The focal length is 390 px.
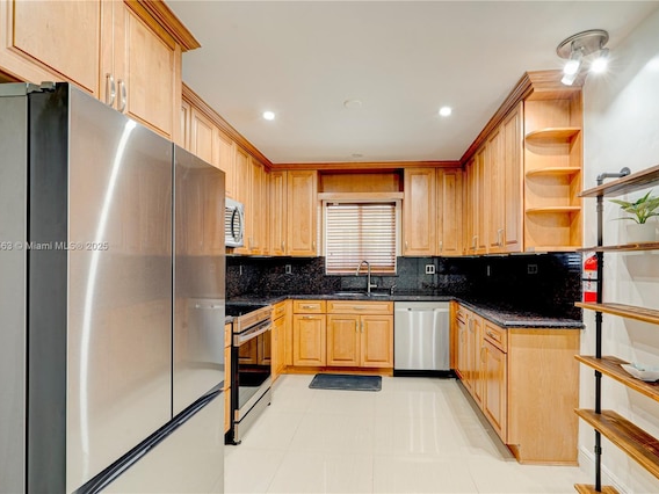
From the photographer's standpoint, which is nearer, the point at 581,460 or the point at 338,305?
the point at 581,460

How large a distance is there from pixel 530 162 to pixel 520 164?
0.06 m

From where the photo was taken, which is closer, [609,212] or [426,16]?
[426,16]

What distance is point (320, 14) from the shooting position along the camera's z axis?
1.80 meters

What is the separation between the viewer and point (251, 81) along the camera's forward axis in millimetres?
2472

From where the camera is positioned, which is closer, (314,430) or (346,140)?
(314,430)

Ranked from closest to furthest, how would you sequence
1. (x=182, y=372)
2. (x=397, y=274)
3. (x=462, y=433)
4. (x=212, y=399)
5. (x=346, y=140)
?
(x=182, y=372) < (x=212, y=399) < (x=462, y=433) < (x=346, y=140) < (x=397, y=274)

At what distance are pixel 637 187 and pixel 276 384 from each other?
3.43m

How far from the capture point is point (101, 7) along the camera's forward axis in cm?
140

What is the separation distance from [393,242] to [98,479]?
415cm

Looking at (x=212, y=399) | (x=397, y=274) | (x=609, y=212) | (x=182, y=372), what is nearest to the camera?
(x=182, y=372)

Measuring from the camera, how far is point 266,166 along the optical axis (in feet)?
14.8

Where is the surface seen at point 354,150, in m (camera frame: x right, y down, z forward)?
(0.26, -1.01, 4.04)

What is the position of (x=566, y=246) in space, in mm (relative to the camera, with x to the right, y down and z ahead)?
(1558, -4, 2544)

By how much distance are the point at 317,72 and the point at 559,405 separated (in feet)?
8.40

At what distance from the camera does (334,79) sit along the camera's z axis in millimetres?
2435

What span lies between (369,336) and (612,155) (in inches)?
113

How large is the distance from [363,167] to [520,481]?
3.37 metres

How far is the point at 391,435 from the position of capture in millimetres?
2862

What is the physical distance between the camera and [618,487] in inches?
80.2

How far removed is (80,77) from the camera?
1299 millimetres

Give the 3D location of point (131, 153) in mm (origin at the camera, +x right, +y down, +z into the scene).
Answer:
(-587, -277, 1153)

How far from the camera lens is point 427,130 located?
3396mm
